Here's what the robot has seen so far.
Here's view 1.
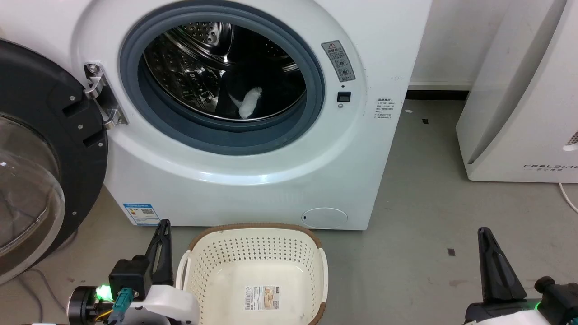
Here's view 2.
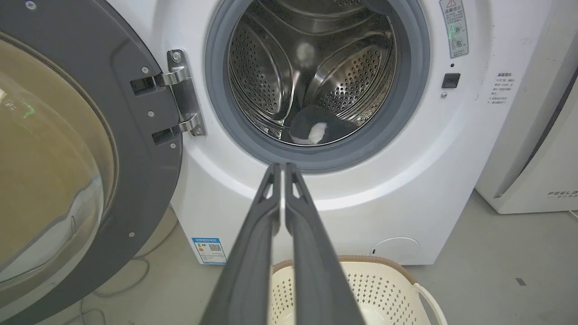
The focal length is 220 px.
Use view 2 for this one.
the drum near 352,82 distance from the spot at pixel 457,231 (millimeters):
563
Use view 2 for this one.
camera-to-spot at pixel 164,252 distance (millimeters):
667
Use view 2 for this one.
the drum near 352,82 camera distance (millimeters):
716
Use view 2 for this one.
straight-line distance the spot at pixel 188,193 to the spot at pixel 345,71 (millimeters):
579
